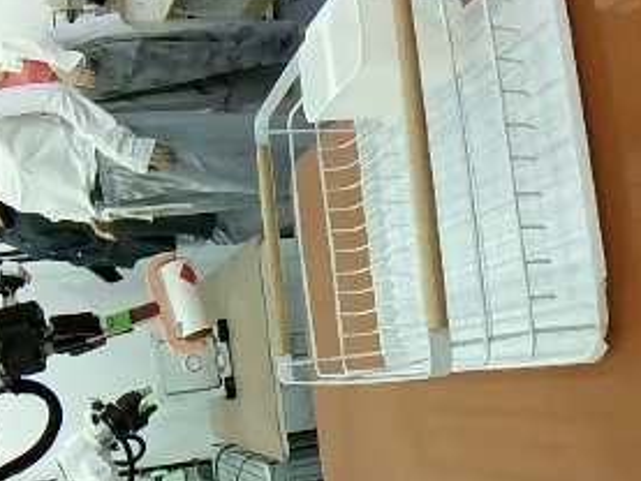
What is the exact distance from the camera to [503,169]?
727 mm

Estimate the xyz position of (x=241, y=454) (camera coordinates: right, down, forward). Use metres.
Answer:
(-0.227, 0.597, 2.297)

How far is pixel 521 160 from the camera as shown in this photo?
2.184 ft

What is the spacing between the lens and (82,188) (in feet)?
7.077

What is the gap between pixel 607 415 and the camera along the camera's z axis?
597 millimetres

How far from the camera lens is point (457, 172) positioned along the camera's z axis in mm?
816

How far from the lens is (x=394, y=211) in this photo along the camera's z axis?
937 millimetres

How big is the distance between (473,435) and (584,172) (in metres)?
0.342

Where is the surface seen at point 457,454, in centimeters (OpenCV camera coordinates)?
(14.3, 22.5, 85.7)

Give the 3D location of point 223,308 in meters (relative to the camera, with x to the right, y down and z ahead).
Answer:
(-0.276, 0.190, 2.360)

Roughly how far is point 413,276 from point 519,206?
0.230 m

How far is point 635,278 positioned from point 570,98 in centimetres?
14.5

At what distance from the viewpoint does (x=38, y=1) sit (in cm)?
336.4

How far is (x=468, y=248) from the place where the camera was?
80.0 centimetres

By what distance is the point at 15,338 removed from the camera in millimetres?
1036

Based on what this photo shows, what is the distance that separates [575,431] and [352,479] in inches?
25.12
